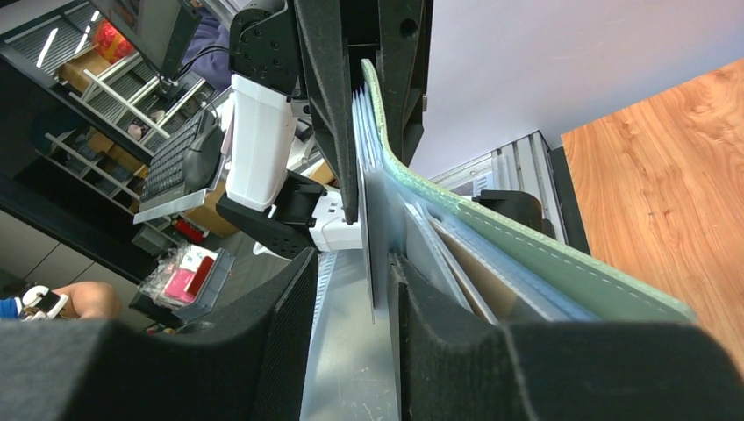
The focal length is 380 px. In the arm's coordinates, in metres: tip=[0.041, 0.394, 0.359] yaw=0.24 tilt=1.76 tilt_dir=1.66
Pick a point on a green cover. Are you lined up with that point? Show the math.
Green cover: pixel (603, 289)
Spot straight below the gripper: below the image
Error right in the image ≈ 0.070 m
Error up in the image ≈ -0.045 m (as if seen from straight overhead; perspective puts the point's pixel above the landing spot)
Image right, in the arm's axes = (cos(yaw), sin(yaw)) = (cos(0.24), sin(0.24)) = (0.971, 0.238)
Image up, in the arm's axes = (-sin(yaw), cos(yaw)) = (-0.238, 0.971)
Move = error right × image right + error up × image up = 0.070 × (0.971, 0.238) + (-0.045) × (-0.238, 0.971) = (0.079, -0.027) m
Target = tip + move = (0.041, 0.394) + (0.079, -0.027) = (0.120, 0.367) m
Distance to move = √(0.079² + (-0.027)²) = 0.083 m
Lined up (within 0.02 m)? 0.083 ≥ 0.02, so no
